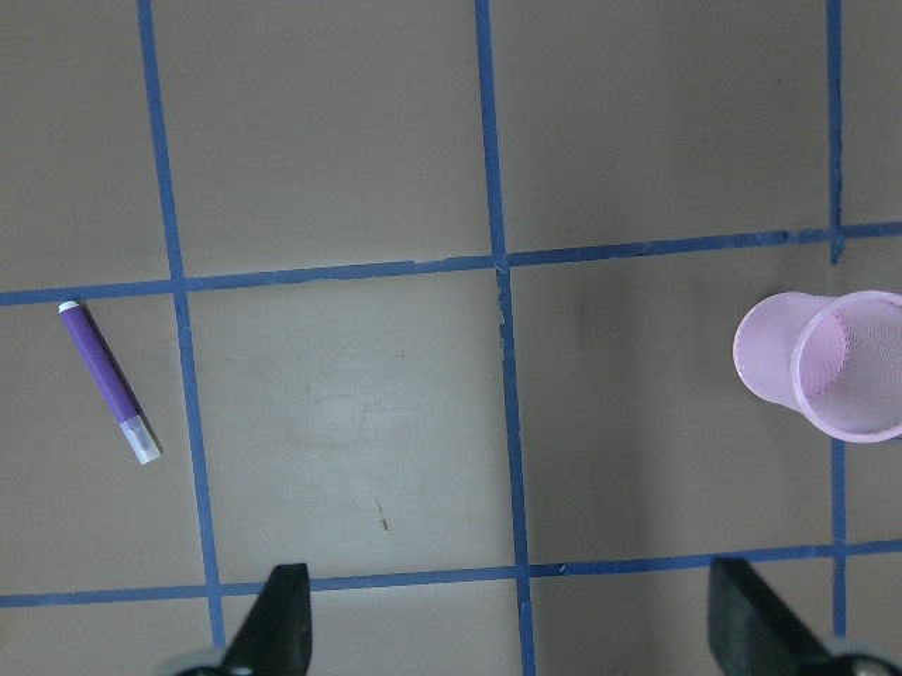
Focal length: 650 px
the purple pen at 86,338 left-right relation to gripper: Left
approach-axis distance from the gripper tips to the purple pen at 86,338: 331 mm
